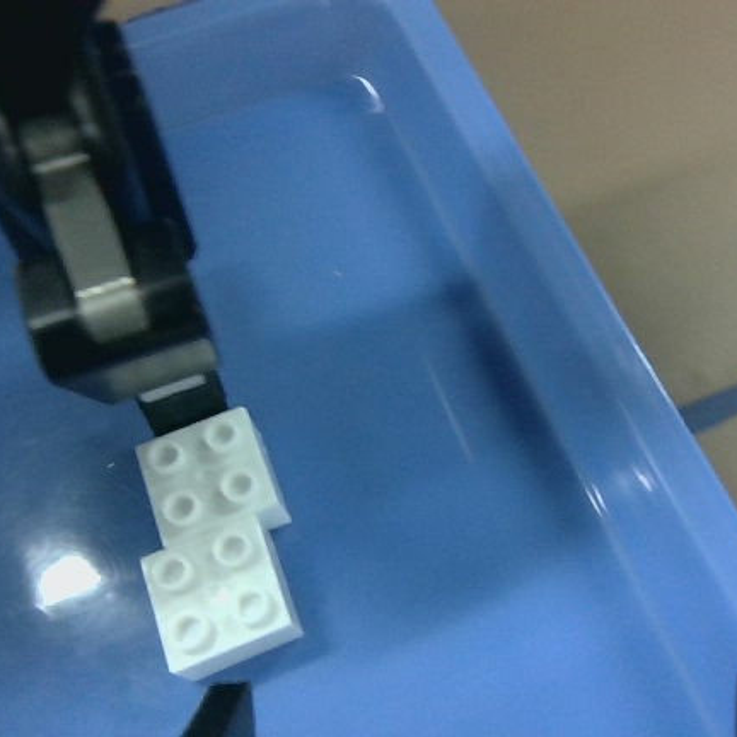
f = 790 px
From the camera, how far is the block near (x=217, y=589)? 20.6 cm
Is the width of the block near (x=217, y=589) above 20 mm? Yes
